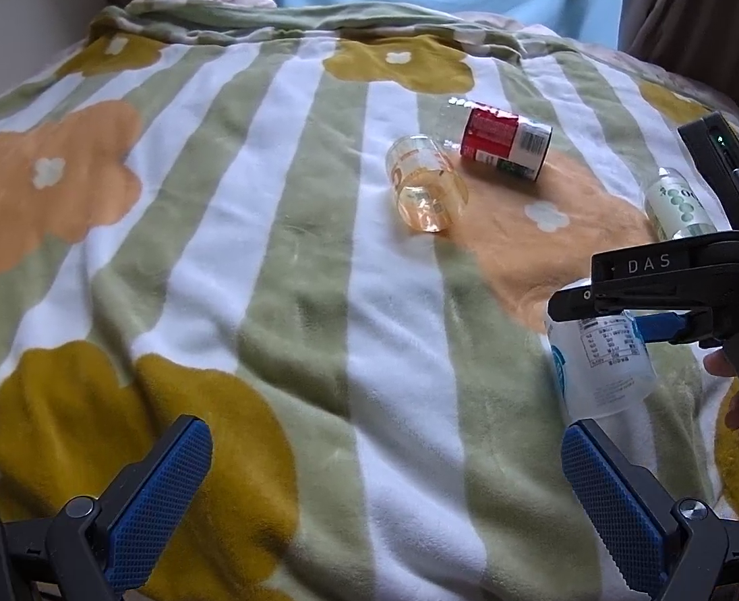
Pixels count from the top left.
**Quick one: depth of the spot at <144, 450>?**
19.5 cm

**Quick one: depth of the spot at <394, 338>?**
27.1 cm

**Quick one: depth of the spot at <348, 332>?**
27.3 cm

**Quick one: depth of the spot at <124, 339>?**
23.8 cm

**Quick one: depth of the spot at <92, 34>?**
56.9 cm

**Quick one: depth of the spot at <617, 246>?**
35.0 cm

